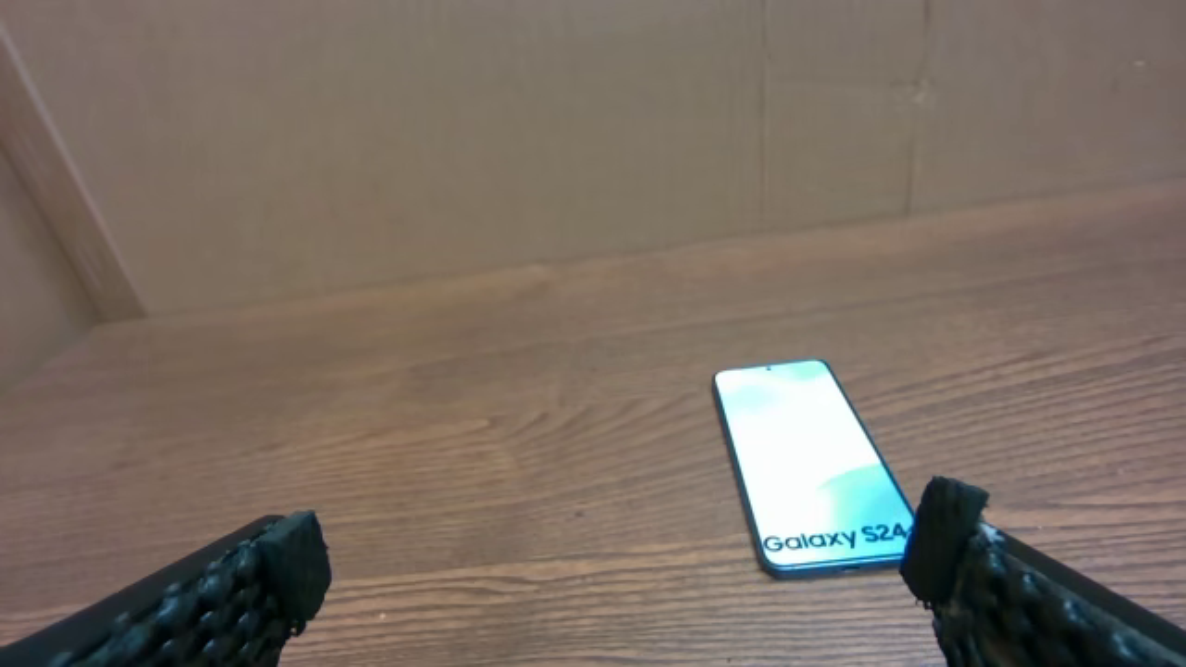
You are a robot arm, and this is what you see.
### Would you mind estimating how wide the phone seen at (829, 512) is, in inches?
3.0 inches

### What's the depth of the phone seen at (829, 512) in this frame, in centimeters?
28.8 centimeters

